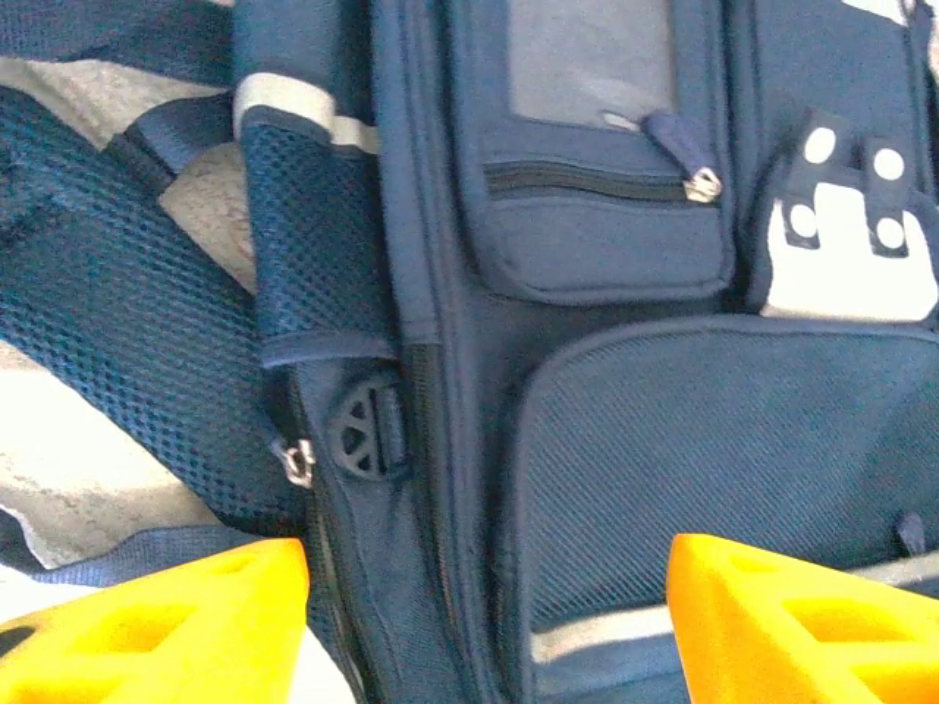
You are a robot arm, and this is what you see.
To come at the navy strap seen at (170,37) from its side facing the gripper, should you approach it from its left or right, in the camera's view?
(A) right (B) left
A

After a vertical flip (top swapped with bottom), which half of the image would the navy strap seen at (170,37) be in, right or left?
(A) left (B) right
A

